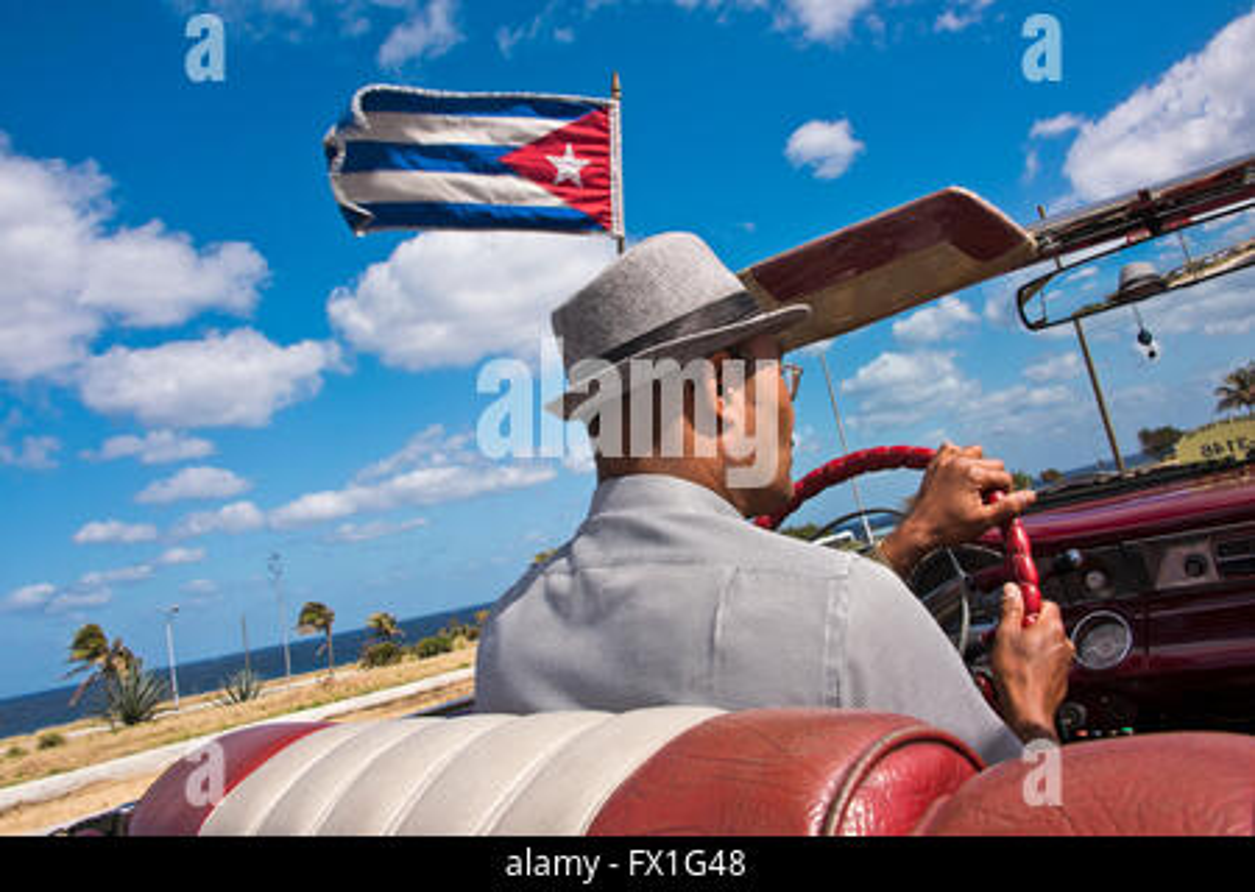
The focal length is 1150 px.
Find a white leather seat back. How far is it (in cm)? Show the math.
Location: (447, 773)
Endpoints: (213, 812), (720, 712)
Span in the image = sqrt((720 - 213)**2 + (812 - 712)**2) = 517 px
True span ~ 40.2 cm
Distance = focal length * true span / span in the image = 1150 * 40.2 / 517 = 89.4 cm
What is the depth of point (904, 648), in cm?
106.8
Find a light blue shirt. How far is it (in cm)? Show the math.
Location: (718, 625)
Endpoints: (506, 597), (963, 664)
Span in the image = sqrt((963 - 506)**2 + (664 - 597)**2) = 462 px
True span ~ 45.5 cm
Distance = focal length * true span / span in the image = 1150 * 45.5 / 462 = 113.3 cm
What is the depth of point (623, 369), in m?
1.397
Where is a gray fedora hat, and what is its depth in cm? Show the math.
Location: (653, 316)
Endpoints: (564, 352), (804, 305)
Span in the image = sqrt((804 - 564)**2 + (352 - 305)**2) = 245 px
True span ~ 30.2 cm
Distance = focal length * true span / span in the image = 1150 * 30.2 / 245 = 141.8 cm
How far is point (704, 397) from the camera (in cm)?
136.5
